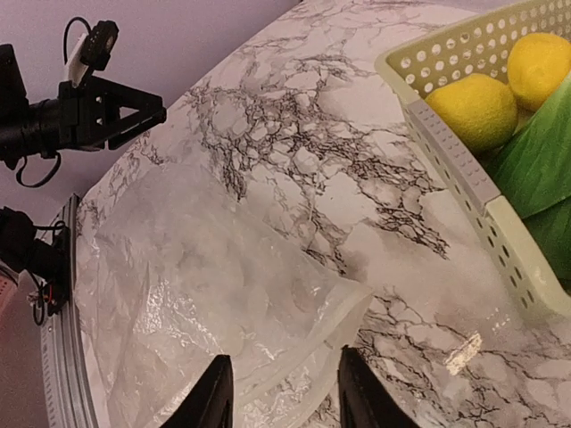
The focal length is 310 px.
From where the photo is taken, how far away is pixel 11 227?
1.190 feet

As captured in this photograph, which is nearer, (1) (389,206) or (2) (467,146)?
(2) (467,146)

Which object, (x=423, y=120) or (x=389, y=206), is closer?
(x=423, y=120)

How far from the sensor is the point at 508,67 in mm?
191

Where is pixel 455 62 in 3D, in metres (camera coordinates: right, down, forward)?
(0.147, -0.123, 0.206)

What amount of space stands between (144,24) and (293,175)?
0.501 m

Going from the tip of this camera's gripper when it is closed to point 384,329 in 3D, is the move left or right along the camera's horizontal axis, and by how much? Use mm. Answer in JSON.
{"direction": "right", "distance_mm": 70}

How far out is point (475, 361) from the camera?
0.147 metres

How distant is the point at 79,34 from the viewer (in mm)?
448

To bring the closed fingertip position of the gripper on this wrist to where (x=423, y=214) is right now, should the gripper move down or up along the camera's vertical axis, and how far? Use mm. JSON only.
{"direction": "up", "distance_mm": 50}

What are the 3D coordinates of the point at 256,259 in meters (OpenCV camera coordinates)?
(-0.019, 0.042, 0.268)

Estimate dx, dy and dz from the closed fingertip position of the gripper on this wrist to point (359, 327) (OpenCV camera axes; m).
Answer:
(0.055, 0.028, 0.102)

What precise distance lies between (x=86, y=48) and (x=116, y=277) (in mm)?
280

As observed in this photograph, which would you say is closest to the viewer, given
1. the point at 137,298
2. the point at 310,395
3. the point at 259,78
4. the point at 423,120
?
the point at 423,120

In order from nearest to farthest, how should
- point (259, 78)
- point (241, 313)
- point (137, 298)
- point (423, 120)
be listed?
1. point (423, 120)
2. point (241, 313)
3. point (137, 298)
4. point (259, 78)

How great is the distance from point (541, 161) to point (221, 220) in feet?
0.928

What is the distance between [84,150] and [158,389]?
24.2 centimetres

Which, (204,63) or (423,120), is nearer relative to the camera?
(423,120)

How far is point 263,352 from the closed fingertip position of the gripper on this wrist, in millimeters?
139

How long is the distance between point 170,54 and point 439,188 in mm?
598

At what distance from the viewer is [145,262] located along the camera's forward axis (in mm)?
344

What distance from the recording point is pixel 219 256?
292mm

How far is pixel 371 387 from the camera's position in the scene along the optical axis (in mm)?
70

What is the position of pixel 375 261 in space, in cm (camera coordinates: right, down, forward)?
(7.1, 3.7, 21.6)

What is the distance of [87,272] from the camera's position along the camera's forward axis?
40.6 centimetres

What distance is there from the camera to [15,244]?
36.5 centimetres

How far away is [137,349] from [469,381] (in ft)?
0.989
